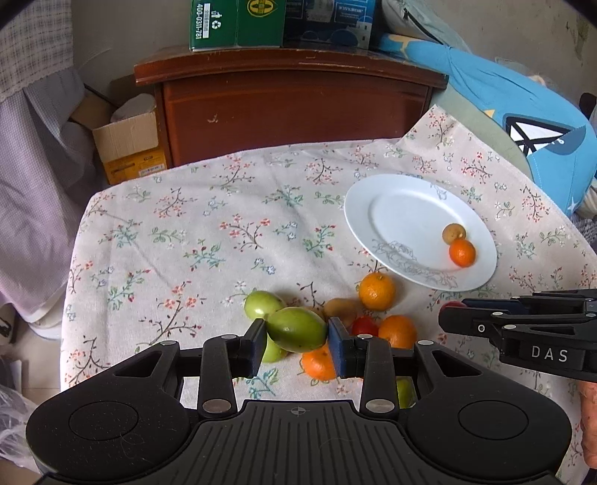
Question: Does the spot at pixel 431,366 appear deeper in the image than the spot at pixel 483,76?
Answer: no

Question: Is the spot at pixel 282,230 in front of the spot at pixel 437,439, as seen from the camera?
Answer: no

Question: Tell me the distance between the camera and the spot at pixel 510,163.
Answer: about 307 mm

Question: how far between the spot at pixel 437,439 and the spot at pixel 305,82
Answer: about 403 mm

